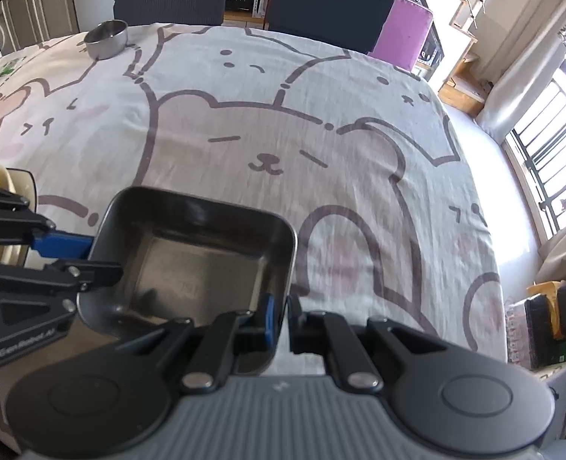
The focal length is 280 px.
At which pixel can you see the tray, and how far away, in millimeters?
(198, 266), 179 millimeters

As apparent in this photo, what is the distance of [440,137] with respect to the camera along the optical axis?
14.89 inches

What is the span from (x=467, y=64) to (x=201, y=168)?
2.83 meters

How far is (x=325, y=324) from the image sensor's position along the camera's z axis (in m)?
0.09

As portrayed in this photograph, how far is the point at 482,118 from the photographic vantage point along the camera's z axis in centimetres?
185.2

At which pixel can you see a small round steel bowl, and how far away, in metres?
[106,40], 0.303 metres

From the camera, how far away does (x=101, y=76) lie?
0.32 metres

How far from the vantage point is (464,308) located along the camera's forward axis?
0.823 ft

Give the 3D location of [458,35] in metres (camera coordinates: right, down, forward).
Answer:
(1.279, -1.424, 1.345)

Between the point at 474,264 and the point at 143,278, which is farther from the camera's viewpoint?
the point at 474,264

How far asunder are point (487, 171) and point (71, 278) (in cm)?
227.4

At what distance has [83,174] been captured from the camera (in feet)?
0.79

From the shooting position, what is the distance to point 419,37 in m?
1.28

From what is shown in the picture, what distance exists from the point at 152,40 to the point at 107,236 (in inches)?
16.86

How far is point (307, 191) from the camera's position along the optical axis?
0.28m

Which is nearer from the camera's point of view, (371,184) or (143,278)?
(143,278)

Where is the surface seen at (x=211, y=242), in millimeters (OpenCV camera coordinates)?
(-48, 9, 185)

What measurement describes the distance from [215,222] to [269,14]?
908 mm

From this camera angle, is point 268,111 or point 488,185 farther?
point 488,185
